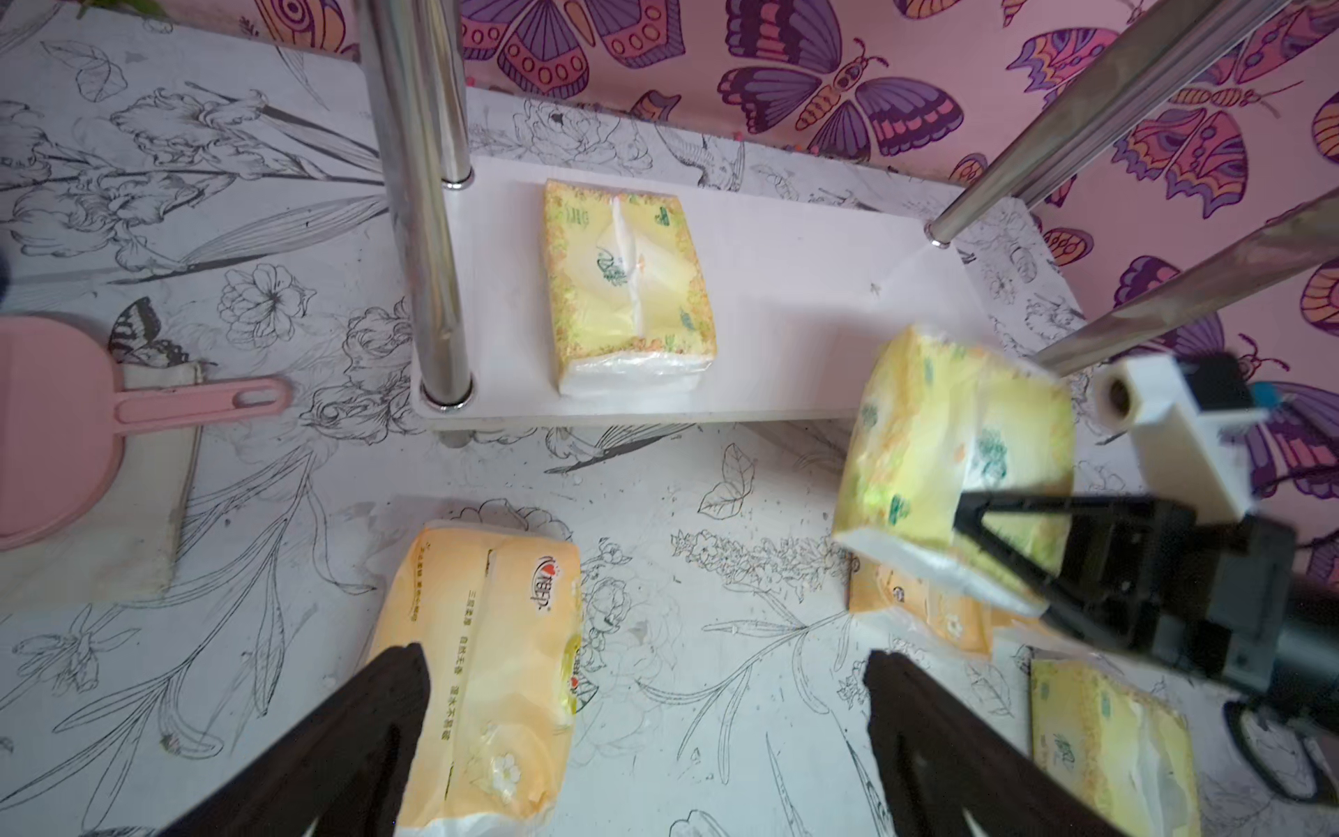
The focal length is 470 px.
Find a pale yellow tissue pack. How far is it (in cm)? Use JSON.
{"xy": [634, 326], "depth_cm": 27.0}
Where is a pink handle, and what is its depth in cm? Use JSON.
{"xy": [146, 411], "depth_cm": 27.2}
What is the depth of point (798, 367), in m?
0.348
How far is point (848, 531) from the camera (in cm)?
24.5
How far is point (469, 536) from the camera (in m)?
0.267
